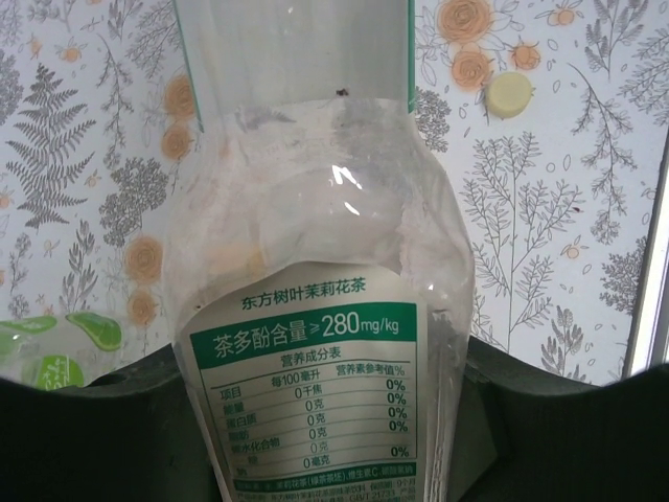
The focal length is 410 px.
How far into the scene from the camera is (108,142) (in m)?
0.37

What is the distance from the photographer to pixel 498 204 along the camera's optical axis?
0.978ft

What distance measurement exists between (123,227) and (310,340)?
0.34m

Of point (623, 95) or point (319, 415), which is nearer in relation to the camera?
point (319, 415)

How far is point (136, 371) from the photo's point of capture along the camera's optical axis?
8.0 centimetres

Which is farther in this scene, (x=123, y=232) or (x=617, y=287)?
(x=123, y=232)

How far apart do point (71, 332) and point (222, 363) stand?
10.83 inches

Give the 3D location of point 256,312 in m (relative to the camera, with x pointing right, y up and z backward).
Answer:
(-0.013, -0.011, -0.073)

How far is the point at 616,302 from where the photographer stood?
27.9cm

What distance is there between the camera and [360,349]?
7.4cm

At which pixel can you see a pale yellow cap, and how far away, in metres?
(508, 94), 0.296 metres

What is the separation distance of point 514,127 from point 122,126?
0.33 meters

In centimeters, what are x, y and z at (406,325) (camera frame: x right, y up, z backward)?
(1.4, -1.4, -7.5)

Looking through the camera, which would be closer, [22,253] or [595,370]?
[595,370]

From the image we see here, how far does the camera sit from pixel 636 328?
0.907 ft

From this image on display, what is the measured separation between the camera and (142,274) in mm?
357

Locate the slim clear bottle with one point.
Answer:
(318, 258)

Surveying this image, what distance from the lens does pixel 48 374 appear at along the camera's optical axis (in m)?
0.27

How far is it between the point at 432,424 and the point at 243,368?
39mm
